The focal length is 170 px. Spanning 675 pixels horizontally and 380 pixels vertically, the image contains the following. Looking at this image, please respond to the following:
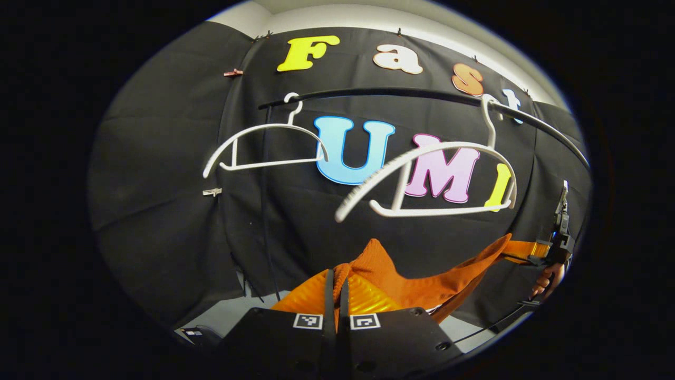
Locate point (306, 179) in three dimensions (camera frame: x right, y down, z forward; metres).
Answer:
(-0.136, -0.071, 0.750)

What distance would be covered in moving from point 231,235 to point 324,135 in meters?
0.840

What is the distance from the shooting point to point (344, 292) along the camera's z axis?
9.3cm

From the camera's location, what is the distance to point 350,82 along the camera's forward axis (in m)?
0.590

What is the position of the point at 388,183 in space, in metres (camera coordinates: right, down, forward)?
(0.222, -0.047, 0.692)

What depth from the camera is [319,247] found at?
850mm

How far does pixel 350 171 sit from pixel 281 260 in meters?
0.742

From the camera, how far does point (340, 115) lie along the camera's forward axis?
64.9 cm

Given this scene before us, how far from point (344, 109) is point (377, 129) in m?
0.173

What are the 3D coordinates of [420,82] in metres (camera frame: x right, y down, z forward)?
(0.382, -0.573, 0.535)

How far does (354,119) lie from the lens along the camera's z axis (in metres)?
0.647

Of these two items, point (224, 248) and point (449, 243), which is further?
point (224, 248)

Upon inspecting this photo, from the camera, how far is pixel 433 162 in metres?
0.643

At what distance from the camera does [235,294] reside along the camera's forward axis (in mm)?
888

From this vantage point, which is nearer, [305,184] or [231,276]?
[305,184]

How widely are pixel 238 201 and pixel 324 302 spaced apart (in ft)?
3.061

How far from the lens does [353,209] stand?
750mm

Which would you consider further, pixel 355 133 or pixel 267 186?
pixel 267 186

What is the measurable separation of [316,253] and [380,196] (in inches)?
19.47

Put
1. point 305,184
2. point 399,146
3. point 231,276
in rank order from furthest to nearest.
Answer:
point 231,276
point 305,184
point 399,146

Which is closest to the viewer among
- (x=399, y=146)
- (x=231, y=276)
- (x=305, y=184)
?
(x=399, y=146)

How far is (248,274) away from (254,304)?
283 mm

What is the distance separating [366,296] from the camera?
8.7 centimetres
